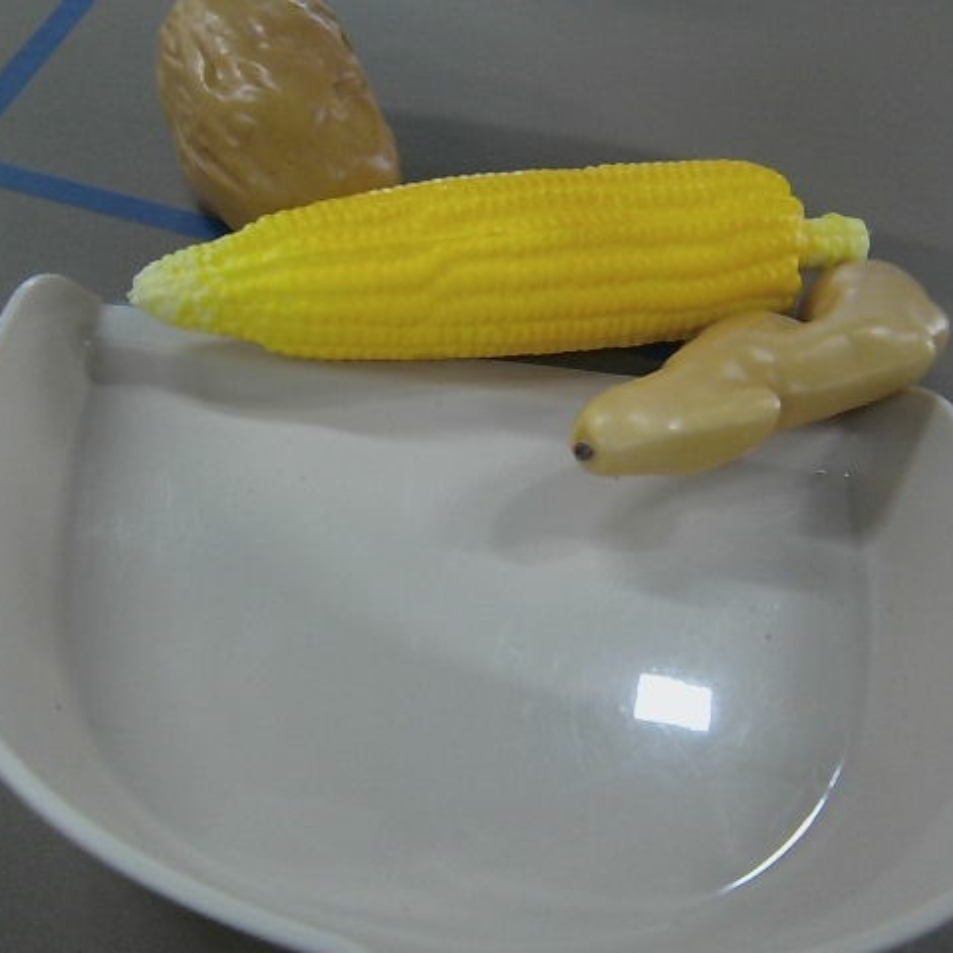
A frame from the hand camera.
the yellow corn cob @ x=600, y=257 span across: 4.7 cm
the yellow corn cob @ x=600, y=257 tip-to-tip length: 20.7 cm
